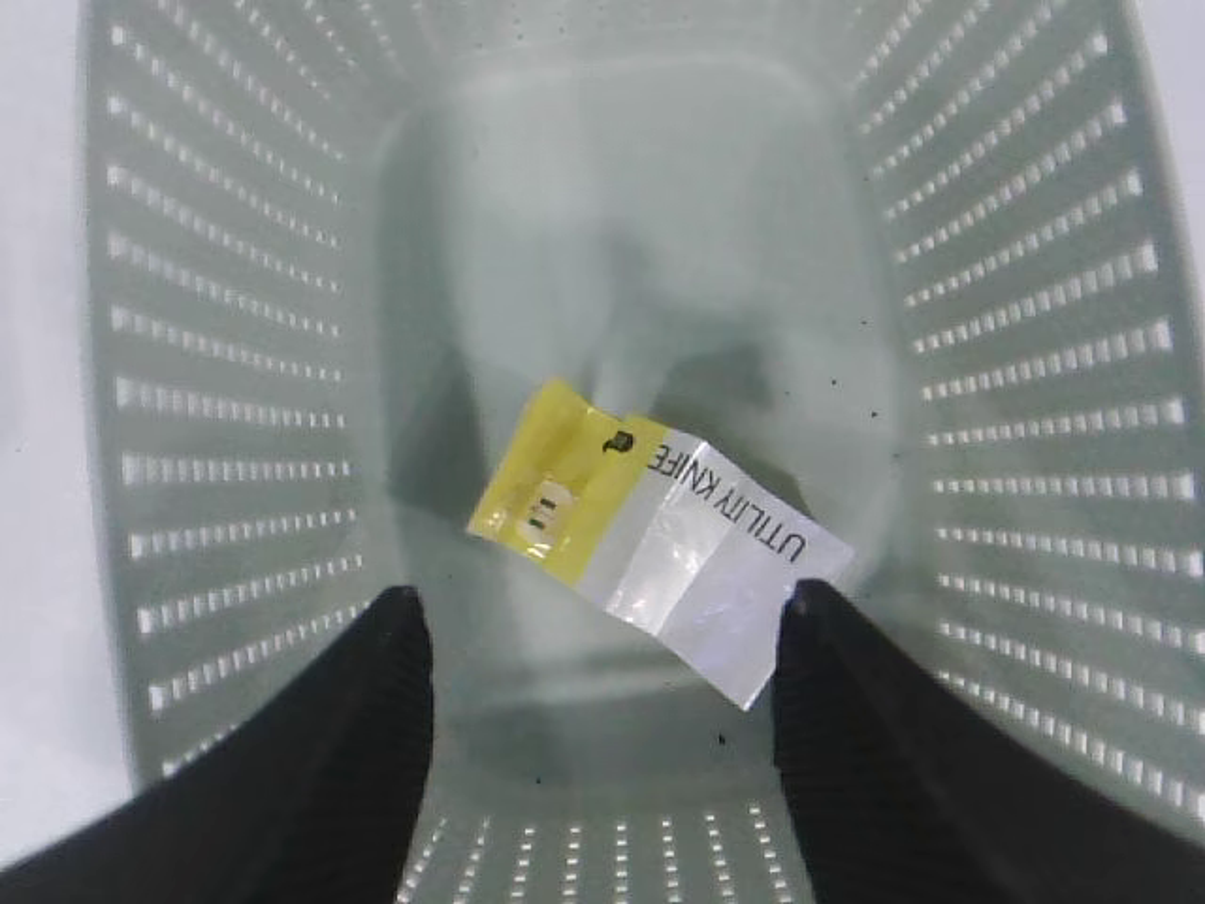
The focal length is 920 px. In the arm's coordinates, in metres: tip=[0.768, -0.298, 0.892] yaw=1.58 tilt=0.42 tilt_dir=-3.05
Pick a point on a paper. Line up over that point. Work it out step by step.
Paper: pixel (658, 537)
Going straight down, the gripper lands at: (604, 538)
Gap right in the picture ≈ 0.011 m
Gap up in the picture ≈ 0.001 m
Picture right, in the arm's axes = (cos(yaw), sin(yaw)) = (cos(1.58), sin(1.58)) = (-0.009, 1.000)
Picture up, in the arm's axes = (-sin(yaw), cos(yaw)) = (-1.000, -0.009)
Move = gap right × picture right + gap up × picture up = 0.011 × (-0.009, 1.000) + 0.001 × (-1.000, -0.009) = (-0.001, 0.011) m
Goal = tip + move = (0.768, -0.298) + (-0.001, 0.011) = (0.767, -0.287) m
Distance to move = √((-0.001)² + 0.011²) = 0.011 m
Lined up already (within 0.02 m)? 0.011 < 0.02, so yes
